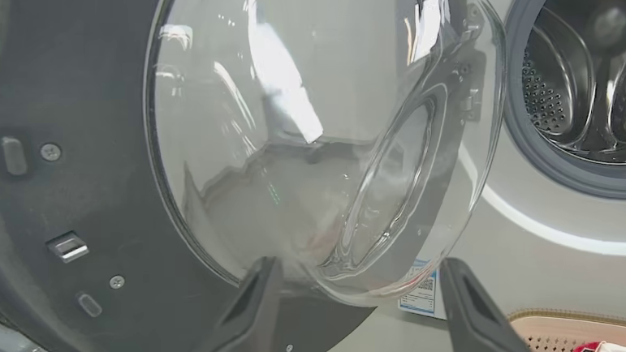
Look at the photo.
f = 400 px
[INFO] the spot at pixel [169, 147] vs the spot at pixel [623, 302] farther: the spot at pixel [623, 302]
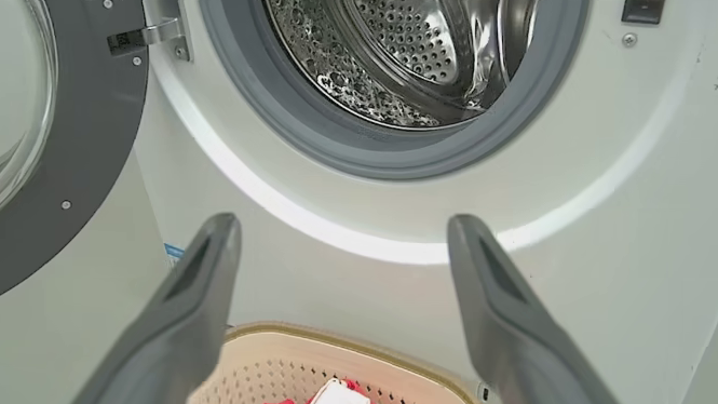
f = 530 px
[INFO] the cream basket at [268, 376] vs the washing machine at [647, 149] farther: the cream basket
